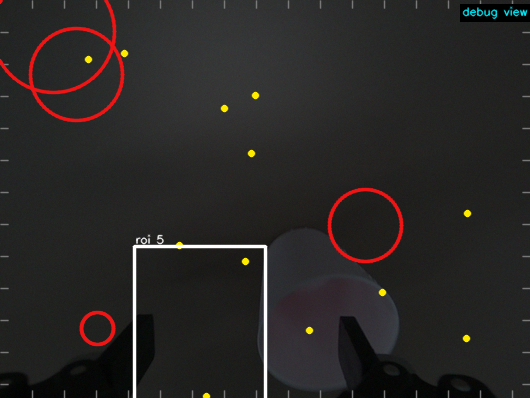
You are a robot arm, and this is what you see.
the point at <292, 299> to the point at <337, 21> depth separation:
4.5 centimetres
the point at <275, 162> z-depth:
21.7 centimetres
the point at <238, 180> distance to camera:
21.8 centimetres
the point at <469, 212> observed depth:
24.6 centimetres
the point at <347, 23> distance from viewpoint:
19.5 centimetres
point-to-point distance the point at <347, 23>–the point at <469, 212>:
16.6 centimetres
